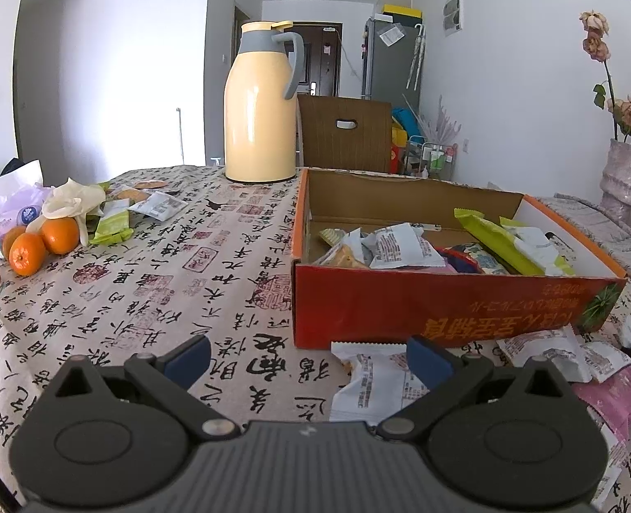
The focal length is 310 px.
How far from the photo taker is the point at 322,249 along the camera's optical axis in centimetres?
32.7

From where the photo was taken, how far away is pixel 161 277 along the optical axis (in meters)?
0.271

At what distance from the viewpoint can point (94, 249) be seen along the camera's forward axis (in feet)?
1.014

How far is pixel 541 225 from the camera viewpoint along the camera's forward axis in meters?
0.332

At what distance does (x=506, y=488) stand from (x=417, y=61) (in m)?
3.271

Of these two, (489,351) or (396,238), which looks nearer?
(489,351)

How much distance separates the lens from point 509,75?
1.132 meters

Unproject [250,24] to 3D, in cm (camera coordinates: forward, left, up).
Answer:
(43.0, 11.5, 41.9)

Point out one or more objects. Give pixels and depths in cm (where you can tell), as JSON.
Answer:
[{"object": "worktop", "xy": [159, 283], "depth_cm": 26.3}, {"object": "oranges", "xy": [40, 242]}, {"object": "red cardboard box", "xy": [439, 312], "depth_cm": 18.7}]

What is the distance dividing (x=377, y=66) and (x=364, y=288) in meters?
3.080

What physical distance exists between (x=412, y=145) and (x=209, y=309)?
220.9cm

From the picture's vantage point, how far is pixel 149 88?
7.331ft

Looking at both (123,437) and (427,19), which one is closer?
(123,437)

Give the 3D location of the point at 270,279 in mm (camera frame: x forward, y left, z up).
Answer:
(280, 41, -21)

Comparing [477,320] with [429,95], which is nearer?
[477,320]

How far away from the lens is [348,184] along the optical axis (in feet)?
1.229

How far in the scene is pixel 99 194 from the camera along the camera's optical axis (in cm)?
35.6

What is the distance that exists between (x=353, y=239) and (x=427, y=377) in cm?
16.2
